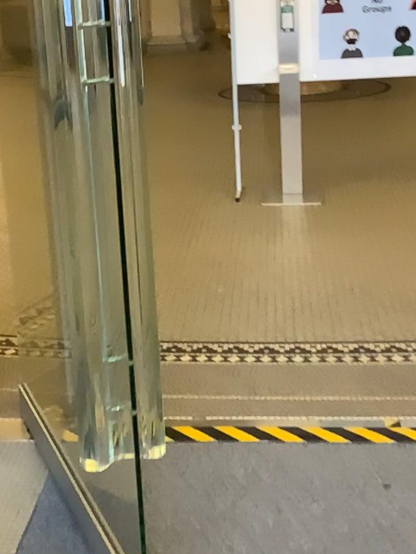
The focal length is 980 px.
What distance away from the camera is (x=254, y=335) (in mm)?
4068

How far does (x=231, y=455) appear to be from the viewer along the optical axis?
3148 millimetres

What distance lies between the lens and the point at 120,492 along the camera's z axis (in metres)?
2.76

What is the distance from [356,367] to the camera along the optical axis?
3750 mm

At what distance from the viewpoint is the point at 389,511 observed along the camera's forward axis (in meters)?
2.84

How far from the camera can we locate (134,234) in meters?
2.17

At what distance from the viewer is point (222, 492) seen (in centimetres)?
294

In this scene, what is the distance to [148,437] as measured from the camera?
2547mm

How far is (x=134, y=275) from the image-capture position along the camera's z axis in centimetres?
219
